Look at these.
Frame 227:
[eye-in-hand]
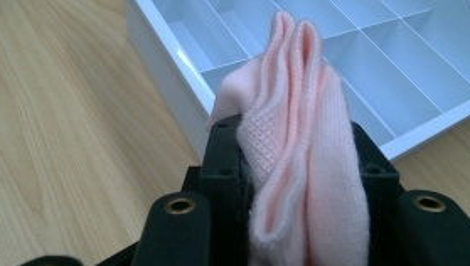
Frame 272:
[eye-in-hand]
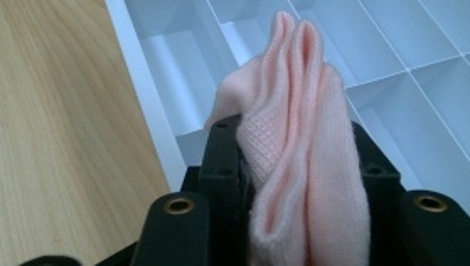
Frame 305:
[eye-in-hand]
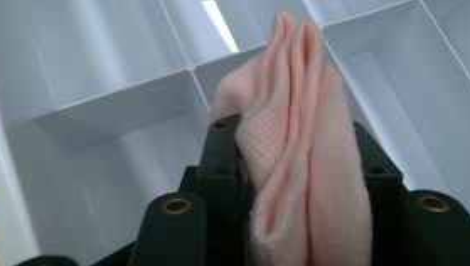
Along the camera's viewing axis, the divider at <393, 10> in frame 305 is 172mm out.
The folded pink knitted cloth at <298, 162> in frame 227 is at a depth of 80mm.
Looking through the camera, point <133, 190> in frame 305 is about 174mm away.
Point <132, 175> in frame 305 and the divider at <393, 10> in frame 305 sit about 149mm from each other.
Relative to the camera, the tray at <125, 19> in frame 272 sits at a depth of 190mm.
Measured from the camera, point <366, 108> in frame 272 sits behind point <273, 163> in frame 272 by 206mm.
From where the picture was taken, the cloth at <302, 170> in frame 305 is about 79mm away.
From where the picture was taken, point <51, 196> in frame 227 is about 241mm away.
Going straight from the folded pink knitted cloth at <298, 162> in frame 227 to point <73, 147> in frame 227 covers 223mm.
